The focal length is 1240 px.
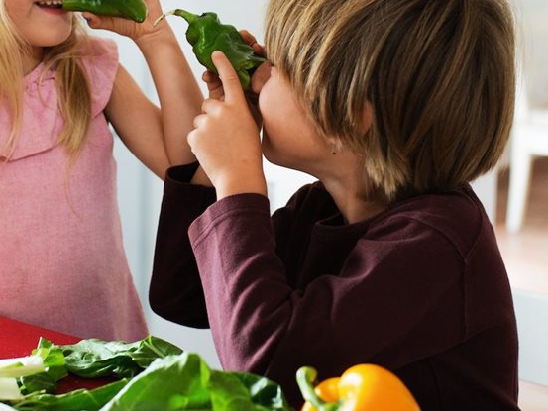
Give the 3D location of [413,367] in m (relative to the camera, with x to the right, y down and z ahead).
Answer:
(0.13, 0.15, 1.19)

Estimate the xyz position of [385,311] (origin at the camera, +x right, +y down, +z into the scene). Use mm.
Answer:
(100, 95, 1131)

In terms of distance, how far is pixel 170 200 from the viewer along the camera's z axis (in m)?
1.42

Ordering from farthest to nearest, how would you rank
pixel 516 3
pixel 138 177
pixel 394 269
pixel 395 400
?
pixel 138 177 > pixel 516 3 > pixel 394 269 > pixel 395 400

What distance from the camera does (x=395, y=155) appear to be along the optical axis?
1.24m

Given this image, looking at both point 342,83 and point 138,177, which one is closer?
point 342,83

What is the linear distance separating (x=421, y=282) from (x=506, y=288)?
0.11 m

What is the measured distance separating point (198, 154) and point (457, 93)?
0.27 metres

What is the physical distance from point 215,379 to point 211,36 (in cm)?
49

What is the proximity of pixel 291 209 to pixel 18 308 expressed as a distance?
41 cm

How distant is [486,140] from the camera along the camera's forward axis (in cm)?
126

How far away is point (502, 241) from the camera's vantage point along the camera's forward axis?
502 centimetres

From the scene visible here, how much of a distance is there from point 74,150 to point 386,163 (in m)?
0.53

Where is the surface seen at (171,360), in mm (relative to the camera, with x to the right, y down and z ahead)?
(-79, 119, 961)

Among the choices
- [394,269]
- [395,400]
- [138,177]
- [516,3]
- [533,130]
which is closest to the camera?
[395,400]

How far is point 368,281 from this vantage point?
44.8 inches

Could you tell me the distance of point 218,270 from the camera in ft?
3.89

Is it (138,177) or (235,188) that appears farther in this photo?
(138,177)

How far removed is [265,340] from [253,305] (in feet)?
0.11

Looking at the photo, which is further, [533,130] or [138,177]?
[533,130]

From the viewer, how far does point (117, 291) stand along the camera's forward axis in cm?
169

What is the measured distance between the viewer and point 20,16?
5.10ft

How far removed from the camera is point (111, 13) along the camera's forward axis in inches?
60.1
